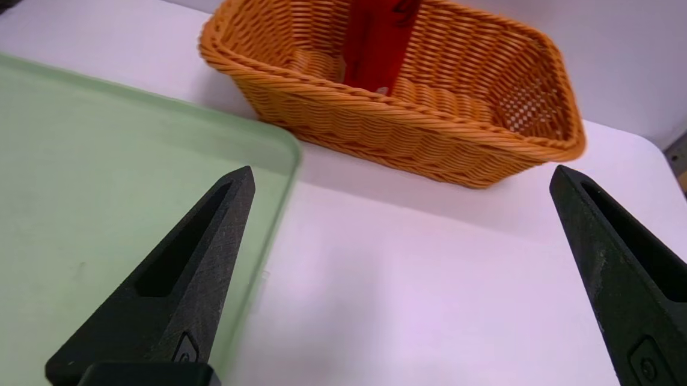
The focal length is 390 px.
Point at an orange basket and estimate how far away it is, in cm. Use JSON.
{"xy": [469, 140], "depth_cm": 26.9}
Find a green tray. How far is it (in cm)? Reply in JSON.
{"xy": [103, 154], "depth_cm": 29.0}
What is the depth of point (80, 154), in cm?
28.6
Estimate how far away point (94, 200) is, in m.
0.27
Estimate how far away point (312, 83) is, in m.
0.26
